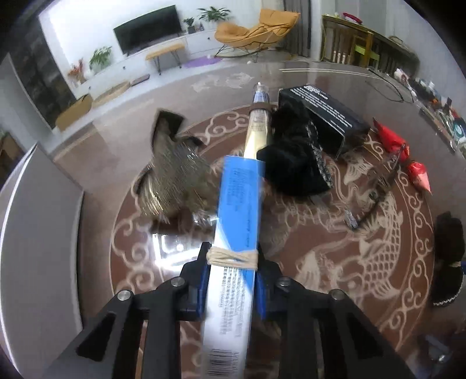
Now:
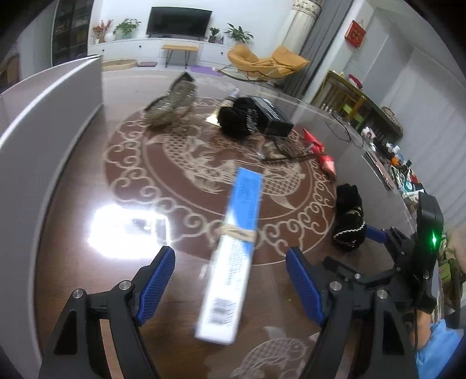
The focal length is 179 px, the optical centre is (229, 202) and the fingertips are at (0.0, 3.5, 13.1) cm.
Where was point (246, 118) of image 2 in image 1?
[311, 153]
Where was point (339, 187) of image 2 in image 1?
[439, 218]
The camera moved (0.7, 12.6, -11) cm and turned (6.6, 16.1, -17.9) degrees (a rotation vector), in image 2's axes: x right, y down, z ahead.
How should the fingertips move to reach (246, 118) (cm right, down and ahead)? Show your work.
In image 1: (311, 153)
Lens distortion: too large to triangulate
Estimated depth ~ 25.7 cm
Right of the camera ~ 2.8 cm
Down from the camera ~ -13.2 cm
Offset = (right, down, depth) - fingertips = (2.8, -13.2, 25.7) - (0.0, 3.5, 13.1) = (2.8, -16.7, 12.6) cm
Between the fingers? no
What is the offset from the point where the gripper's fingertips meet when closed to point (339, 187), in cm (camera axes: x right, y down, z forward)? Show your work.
In image 1: (439, 218)
Lens distortion: too large to triangulate
Estimated depth ~ 23.8 cm
Right of the camera ~ 17.0 cm
Down from the camera ~ -2.4 cm
Offset = (right, down, depth) - fingertips = (17.0, -2.4, 23.8) - (0.0, 3.5, 13.1) = (17.0, -5.9, 10.7) cm
Between the fingers? no
